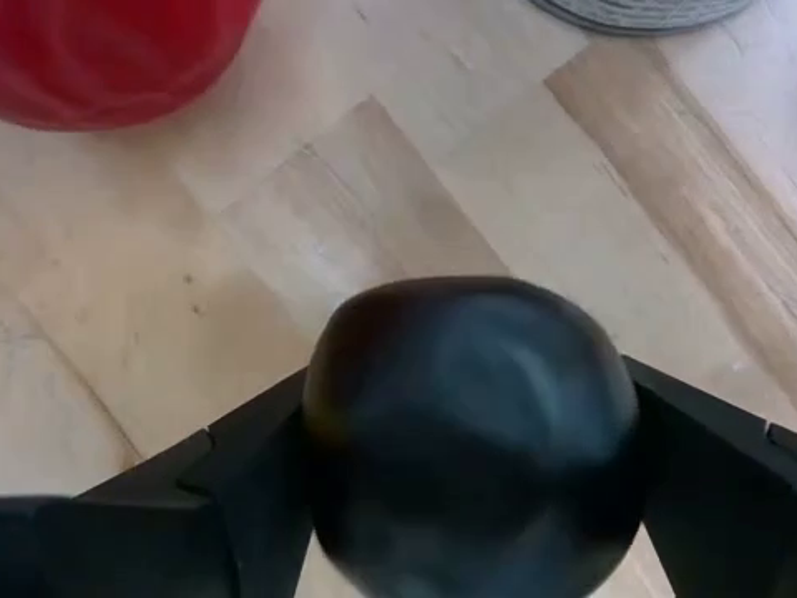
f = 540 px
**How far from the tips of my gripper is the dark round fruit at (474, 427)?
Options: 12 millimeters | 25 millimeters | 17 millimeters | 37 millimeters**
37 millimeters

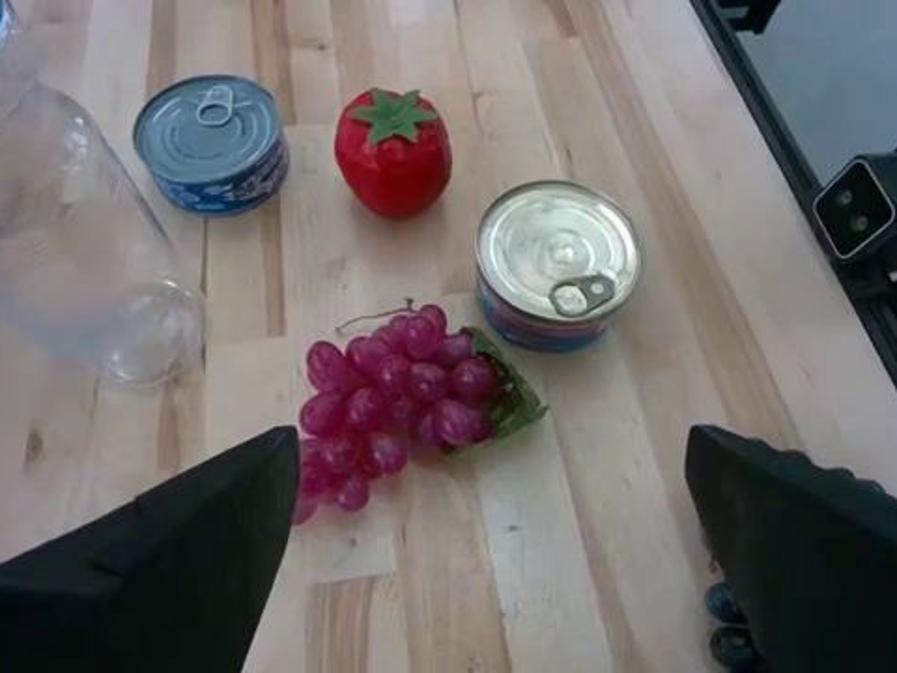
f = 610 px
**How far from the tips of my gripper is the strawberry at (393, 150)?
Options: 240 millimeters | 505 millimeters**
240 millimeters

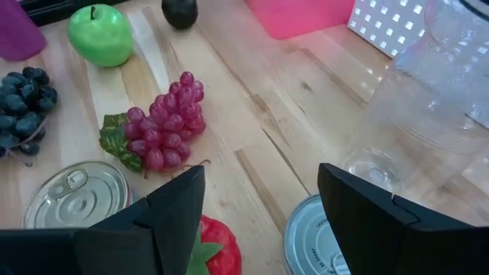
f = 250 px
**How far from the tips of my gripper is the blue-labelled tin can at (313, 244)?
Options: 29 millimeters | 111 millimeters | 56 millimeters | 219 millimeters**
111 millimeters

